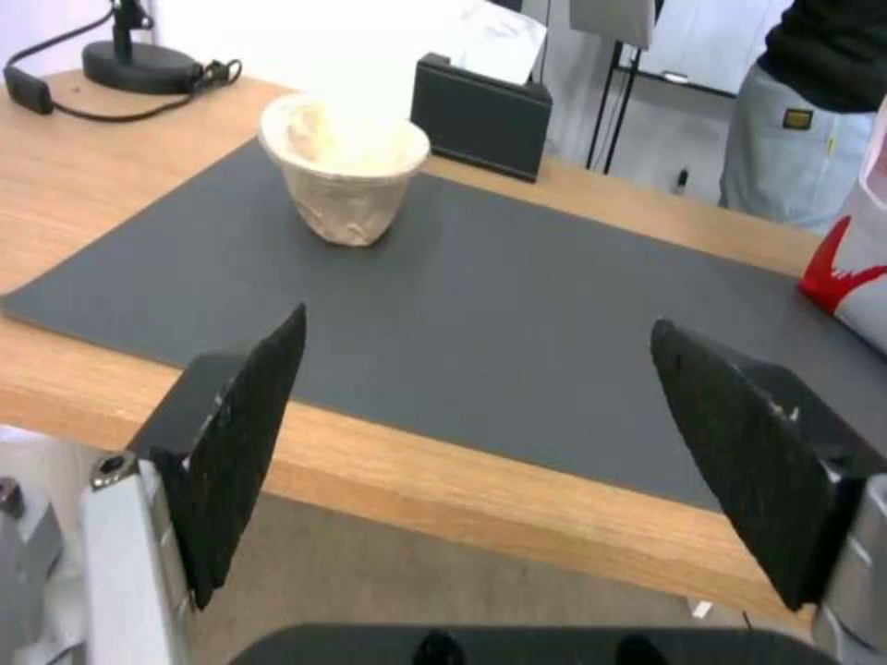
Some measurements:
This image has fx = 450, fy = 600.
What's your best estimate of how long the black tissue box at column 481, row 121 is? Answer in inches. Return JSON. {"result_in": 7.6}
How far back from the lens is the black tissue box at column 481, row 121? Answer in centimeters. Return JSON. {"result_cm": 63.8}
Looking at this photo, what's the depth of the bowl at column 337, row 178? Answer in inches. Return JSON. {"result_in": 13.1}
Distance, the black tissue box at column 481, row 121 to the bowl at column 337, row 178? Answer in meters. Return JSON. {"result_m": 0.363}
